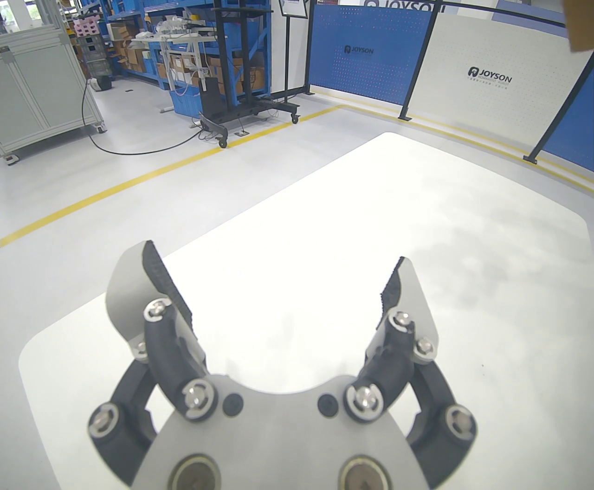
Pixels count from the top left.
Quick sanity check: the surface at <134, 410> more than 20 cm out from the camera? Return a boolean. false
